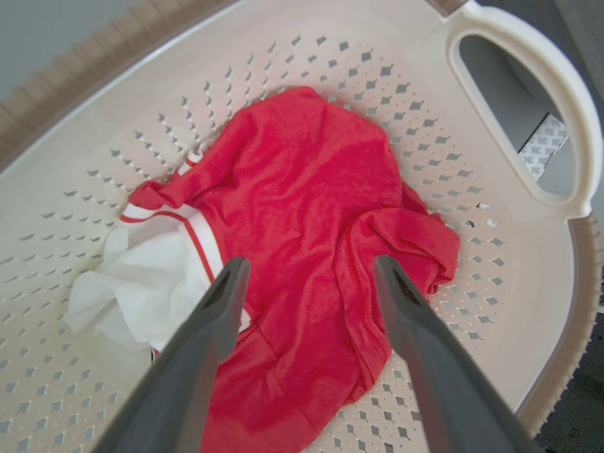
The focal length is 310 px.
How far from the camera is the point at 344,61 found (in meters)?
0.168

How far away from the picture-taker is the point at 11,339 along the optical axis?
0.152 meters

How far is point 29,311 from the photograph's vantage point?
0.162 m

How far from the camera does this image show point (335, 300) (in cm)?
20.1

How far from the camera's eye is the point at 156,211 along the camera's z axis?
0.191m

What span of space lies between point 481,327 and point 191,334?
18.8 cm

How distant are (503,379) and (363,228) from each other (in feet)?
0.383

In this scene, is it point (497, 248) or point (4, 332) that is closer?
point (4, 332)

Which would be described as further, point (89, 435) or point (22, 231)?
point (89, 435)

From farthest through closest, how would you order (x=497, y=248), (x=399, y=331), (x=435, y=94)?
(x=497, y=248), (x=435, y=94), (x=399, y=331)

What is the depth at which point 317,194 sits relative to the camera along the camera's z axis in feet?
0.654

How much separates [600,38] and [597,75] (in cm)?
2.8

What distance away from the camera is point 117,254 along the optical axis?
0.189m

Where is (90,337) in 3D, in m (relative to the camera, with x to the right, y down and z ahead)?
(-0.147, 0.077, 0.207)

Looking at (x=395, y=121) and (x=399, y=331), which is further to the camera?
(x=395, y=121)

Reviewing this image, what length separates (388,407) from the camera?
0.197m

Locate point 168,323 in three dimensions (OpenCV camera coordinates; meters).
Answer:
(-0.085, 0.062, 0.192)

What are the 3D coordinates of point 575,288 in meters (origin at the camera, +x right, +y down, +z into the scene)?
(0.140, 0.032, 0.150)

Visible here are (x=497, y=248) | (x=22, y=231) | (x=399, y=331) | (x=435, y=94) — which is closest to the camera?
(x=399, y=331)

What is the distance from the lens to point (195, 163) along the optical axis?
19.7cm

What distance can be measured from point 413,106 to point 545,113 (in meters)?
0.240

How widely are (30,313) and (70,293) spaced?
0.024 m

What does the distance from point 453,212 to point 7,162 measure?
224mm
